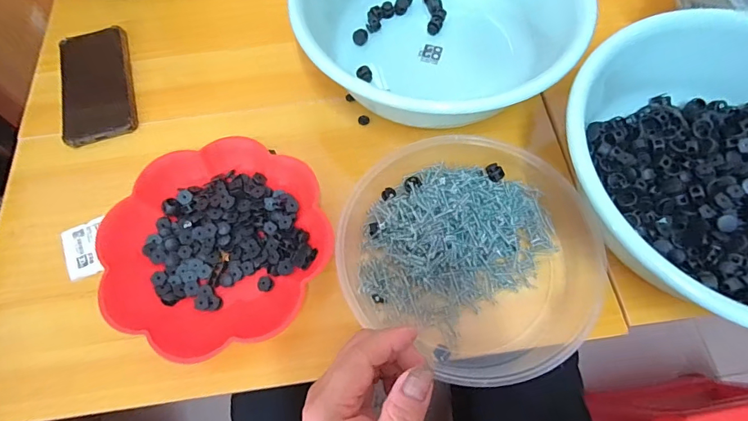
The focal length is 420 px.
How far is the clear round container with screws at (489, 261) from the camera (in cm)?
39.3
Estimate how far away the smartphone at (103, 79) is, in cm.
49.9
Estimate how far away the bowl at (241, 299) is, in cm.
40.0
